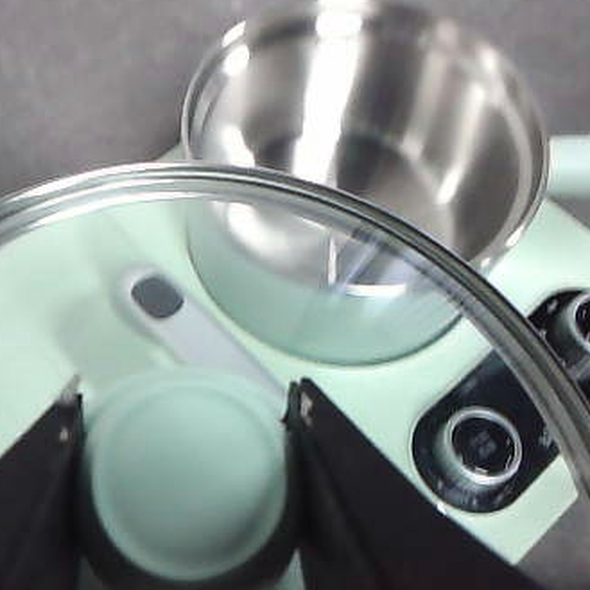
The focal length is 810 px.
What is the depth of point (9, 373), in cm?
36.0
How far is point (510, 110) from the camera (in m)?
0.37
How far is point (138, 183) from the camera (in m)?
0.18
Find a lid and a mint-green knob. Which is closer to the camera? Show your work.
Lid: pixel (79, 284), depth: about 38.0 cm
Mint-green knob: pixel (187, 513), depth: about 10.1 cm
Comparison: 10.1 < 38.0
Answer: mint-green knob
